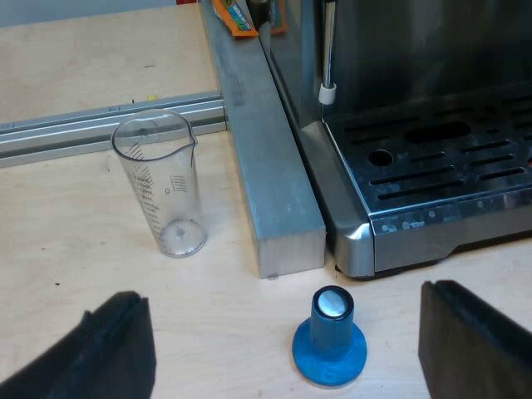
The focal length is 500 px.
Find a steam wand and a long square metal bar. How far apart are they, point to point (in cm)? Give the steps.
Steam wand: at (327, 59), depth ≈ 38.0 cm
Long square metal bar: at (266, 158), depth ≈ 40.6 cm
Difference across the image ≈ 8.5 cm
Depth difference = 40.6 - 38.0 = 2.6 cm
Distance = √(difference across the image² + depth difference²) = √(8.5² + 2.6²) = 8.9 cm
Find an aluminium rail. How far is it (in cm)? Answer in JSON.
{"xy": [83, 128], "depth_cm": 47.9}
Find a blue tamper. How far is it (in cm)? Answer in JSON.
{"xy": [330, 341], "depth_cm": 30.8}
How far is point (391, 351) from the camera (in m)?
0.348
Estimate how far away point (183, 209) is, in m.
0.366
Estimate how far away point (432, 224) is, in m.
0.355
